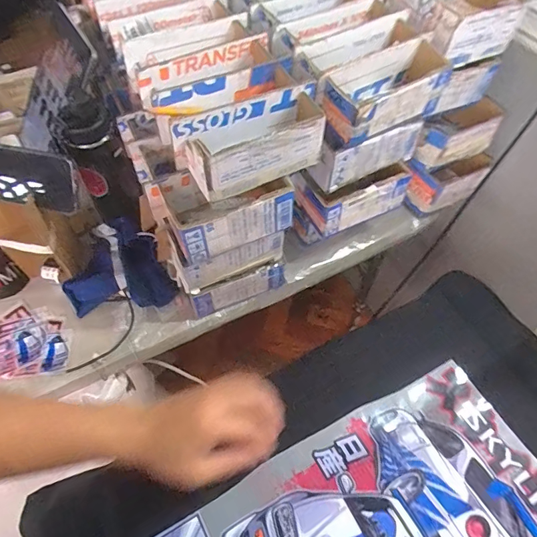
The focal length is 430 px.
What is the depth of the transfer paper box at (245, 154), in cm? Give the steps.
Endpoints: (191, 174), (325, 120)
Actual size ≈ 17.1 cm
Size in the image = √((325 − 191)² + (174 − 120)²) = 144 px
Depth = focal length × actual size ÷ size in the image = 430 × 17.1 ÷ 144 = 51.1 cm
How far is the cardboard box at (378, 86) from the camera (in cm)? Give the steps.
Endpoints: (324, 131), (451, 67)
Actual size ≈ 18.5 cm
Size in the image = √((451 − 324)² + (131 − 67)²) = 142 px
Depth = focal length × actual size ÷ size in the image = 430 × 18.5 ÷ 142 = 56.0 cm
